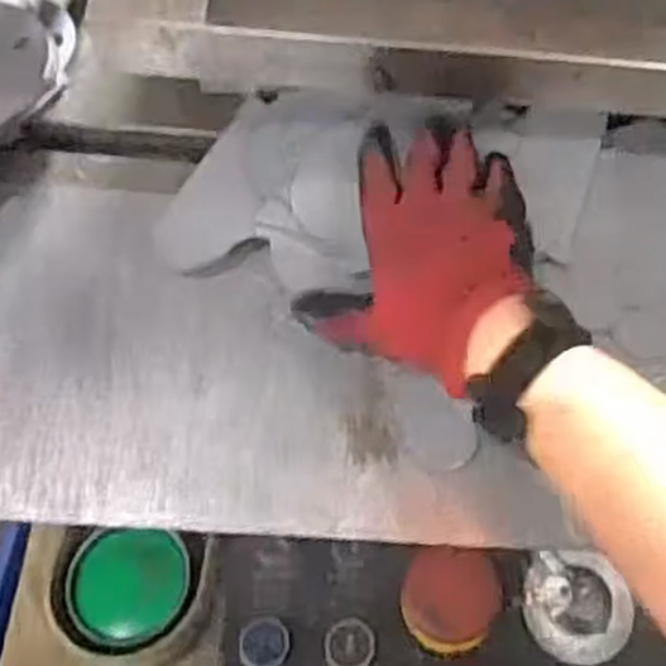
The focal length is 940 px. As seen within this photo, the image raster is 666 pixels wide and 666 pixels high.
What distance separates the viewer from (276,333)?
1.877 ft

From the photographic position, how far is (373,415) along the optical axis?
563 millimetres

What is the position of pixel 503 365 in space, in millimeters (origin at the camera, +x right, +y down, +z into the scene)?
(77, 14, 420)

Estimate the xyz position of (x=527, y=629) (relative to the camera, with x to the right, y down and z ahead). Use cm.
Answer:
(12.1, 17.9, 59.8)

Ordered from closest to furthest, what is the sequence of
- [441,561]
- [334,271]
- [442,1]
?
[442,1] → [334,271] → [441,561]

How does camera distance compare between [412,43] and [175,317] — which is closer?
[412,43]

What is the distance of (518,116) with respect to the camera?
57.8 cm

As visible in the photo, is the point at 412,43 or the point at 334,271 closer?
the point at 412,43

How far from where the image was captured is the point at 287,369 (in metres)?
0.57

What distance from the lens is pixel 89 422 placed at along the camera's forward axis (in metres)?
0.57

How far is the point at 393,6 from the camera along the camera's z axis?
477 millimetres

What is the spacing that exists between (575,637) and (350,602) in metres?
0.14

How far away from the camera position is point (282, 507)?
55.6 cm

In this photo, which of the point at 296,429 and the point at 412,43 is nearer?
the point at 412,43

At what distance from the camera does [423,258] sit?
0.48m

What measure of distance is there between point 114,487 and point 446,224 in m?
0.24

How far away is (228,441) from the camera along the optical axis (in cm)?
56.3

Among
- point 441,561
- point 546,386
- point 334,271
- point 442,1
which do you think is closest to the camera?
point 546,386

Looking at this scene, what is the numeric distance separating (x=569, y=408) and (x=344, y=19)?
0.23m

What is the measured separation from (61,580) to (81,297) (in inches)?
6.44

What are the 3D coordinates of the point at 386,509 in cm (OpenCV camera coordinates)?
(3.2, 9.9, 55.5)

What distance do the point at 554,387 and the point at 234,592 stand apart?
29.0 cm

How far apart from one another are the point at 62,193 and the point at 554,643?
41.1cm
